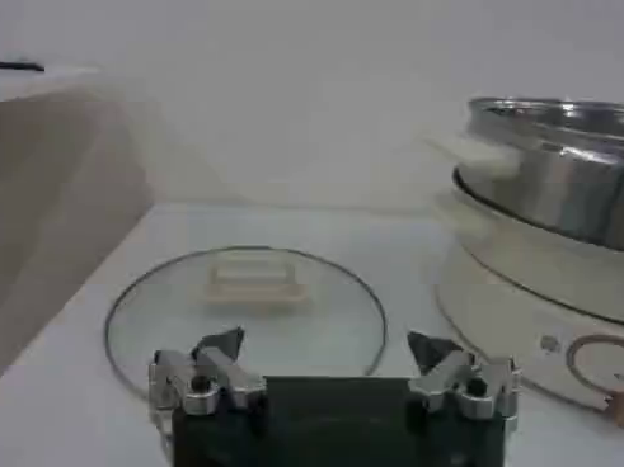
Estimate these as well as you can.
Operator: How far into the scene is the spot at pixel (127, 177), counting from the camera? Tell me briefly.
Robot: I'd estimate 712mm.
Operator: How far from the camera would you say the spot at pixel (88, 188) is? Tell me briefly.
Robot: The depth is 723mm.
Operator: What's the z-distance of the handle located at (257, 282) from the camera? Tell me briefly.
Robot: The camera is 422mm from the handle located at (257, 282).
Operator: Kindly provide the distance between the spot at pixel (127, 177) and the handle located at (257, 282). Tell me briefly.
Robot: That's roughly 416mm.
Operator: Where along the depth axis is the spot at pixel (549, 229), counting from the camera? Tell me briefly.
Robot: About 309mm.
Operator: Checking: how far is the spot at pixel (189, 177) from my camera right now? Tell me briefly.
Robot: I'd say 709mm.
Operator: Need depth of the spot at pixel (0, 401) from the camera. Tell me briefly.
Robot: Close to 323mm.
